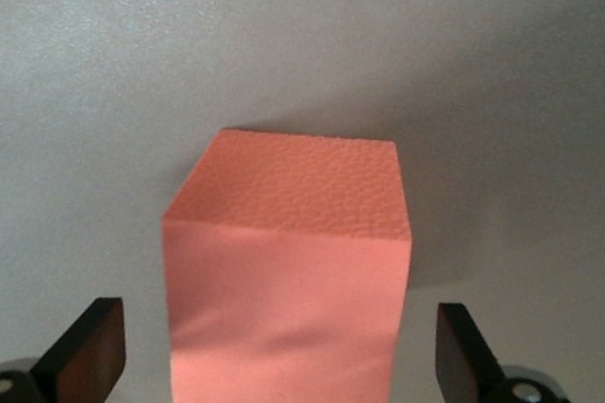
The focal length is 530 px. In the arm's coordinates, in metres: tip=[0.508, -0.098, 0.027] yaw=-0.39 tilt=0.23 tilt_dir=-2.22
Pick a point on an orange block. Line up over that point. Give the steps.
Orange block: pixel (284, 288)
Spot straight below the gripper: (280, 329)
Error right in the picture ≈ 0.005 m
Error up in the picture ≈ 0.032 m
Picture right, in the arm's axes = (cos(yaw), sin(yaw)) = (cos(-0.39), sin(-0.39)) = (0.925, -0.380)
Picture up, in the arm's axes = (-sin(yaw), cos(yaw)) = (0.380, 0.925)
Move = error right · picture right + error up · picture up = 0.005 · (0.925, -0.380) + 0.032 · (0.380, 0.925) = (0.017, 0.028) m
Target = tip + move = (0.508, -0.098) + (0.017, 0.028) = (0.525, -0.070) m
Length of the move = √(0.017² + 0.028²) = 0.033 m
Lined up already (within 0.02 m)? 0.033 ≥ 0.02, so no
